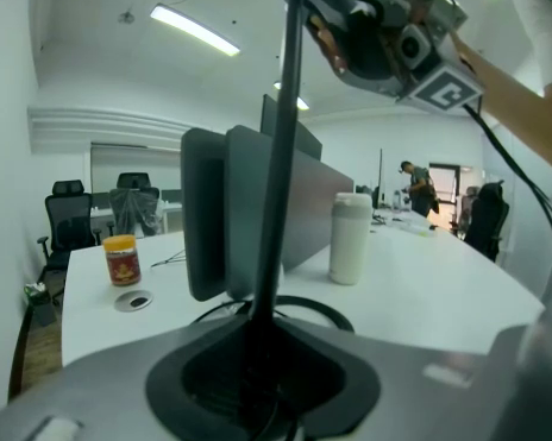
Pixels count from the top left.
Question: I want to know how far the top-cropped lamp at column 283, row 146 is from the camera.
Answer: 9.9 centimetres

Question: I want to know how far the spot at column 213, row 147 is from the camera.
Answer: 23.8 centimetres

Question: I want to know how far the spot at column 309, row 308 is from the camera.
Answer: 27.7 centimetres

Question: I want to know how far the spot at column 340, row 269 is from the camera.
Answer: 36.0 centimetres

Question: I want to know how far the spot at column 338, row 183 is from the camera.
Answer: 65.3 centimetres

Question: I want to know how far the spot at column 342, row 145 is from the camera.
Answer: 477.4 centimetres

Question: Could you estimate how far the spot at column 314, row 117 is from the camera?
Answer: 492.8 centimetres

